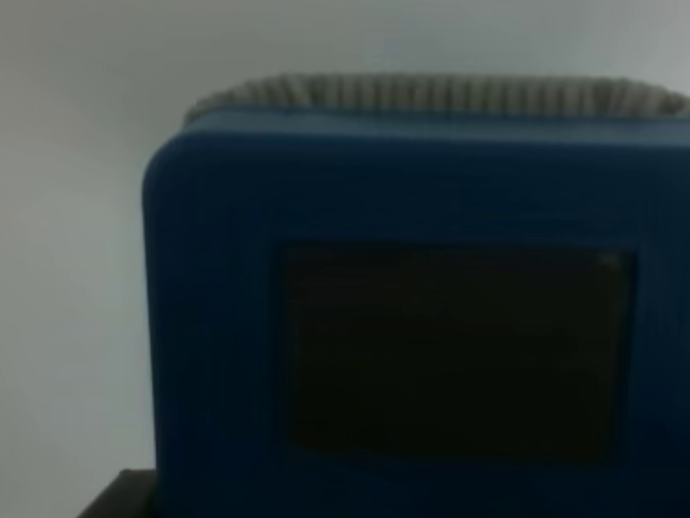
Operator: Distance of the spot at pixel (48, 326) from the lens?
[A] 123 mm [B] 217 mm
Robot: [B] 217 mm
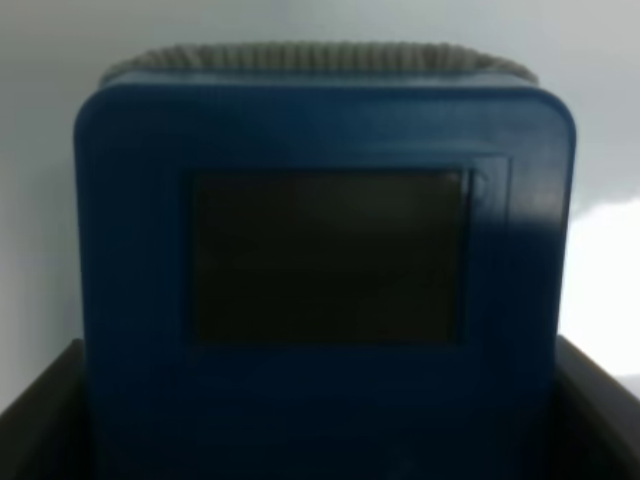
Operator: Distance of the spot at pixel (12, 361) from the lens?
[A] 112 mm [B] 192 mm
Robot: [B] 192 mm
